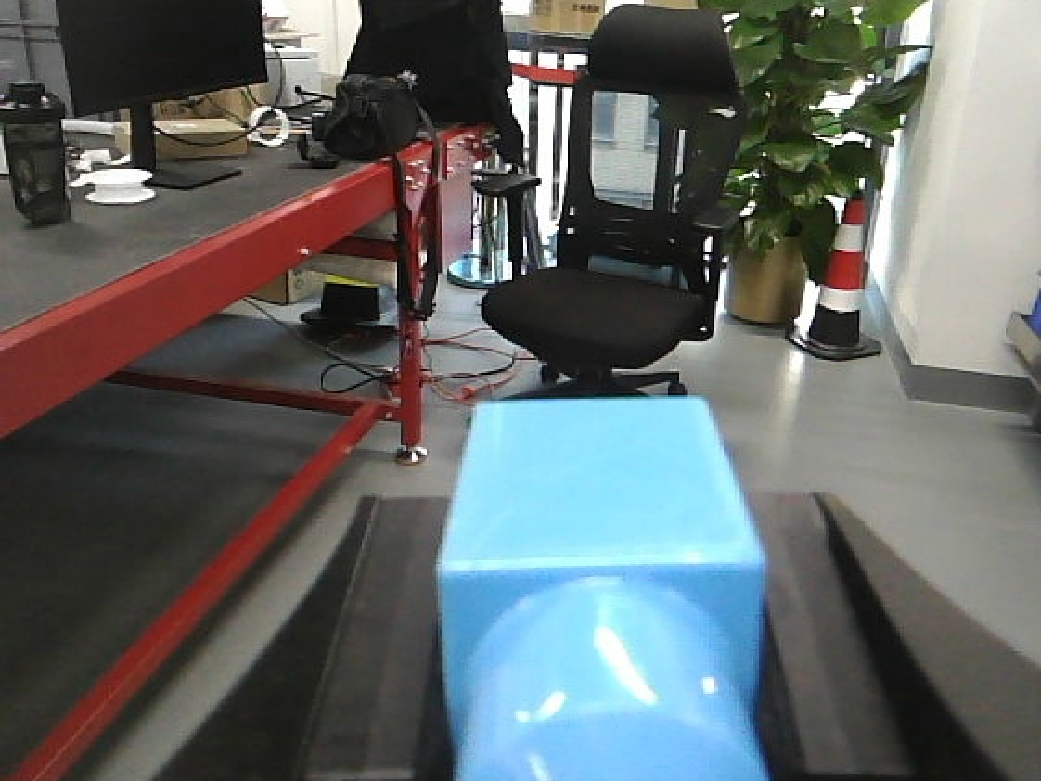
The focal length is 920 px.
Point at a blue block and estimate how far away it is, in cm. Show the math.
Pixel: (598, 492)
Edges: (440, 599), (765, 590)
Size in pixels = √((765 - 440)² + (599 - 590)²) = 325 px
Actual size ≈ 2.9 cm
Distance = focal length · actual size / size in pixels = 920 · 2.9 / 325 = 8.2 cm
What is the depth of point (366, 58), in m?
2.284
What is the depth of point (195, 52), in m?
1.687
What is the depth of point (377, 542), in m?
0.096
